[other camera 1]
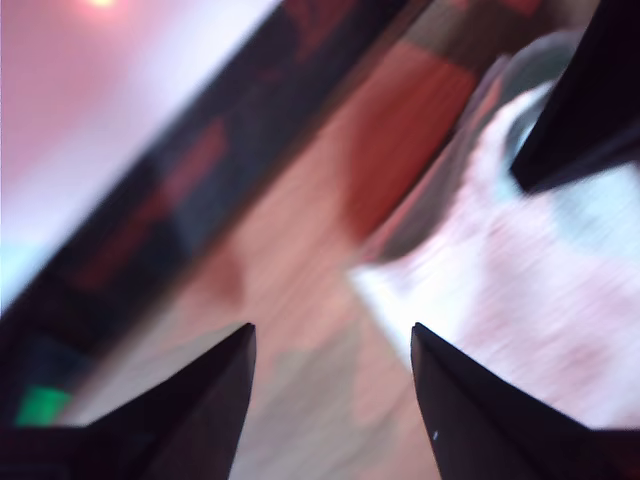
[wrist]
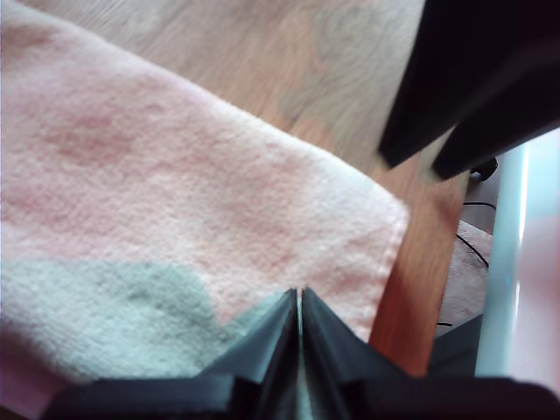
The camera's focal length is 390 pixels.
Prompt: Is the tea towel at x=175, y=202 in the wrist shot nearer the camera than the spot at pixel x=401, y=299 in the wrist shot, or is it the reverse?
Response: tea towel at x=175, y=202 in the wrist shot

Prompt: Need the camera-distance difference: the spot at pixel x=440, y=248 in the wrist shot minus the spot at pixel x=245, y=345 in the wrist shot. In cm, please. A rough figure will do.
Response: 9

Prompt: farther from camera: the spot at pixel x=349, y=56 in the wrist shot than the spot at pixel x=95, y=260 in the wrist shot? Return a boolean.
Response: true

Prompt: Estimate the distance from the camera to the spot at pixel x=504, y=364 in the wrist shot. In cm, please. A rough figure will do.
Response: 17

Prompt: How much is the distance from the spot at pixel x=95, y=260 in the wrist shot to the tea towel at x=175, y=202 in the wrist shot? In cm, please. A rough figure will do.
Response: 3

